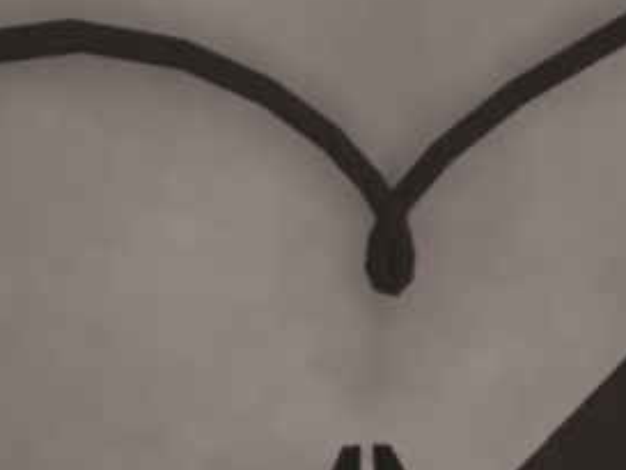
(1) Does the TCP fall short of the spot at (x=484, y=232) after 3.3 centimetres along its heading? (yes/no)
Solution: no
(2) which direction should the robot hand go, and how much, to face the spot at (x=484, y=232) straight on
Report lengths in centimeters.
Solution: right by 3.2 centimetres, up by 5.9 centimetres
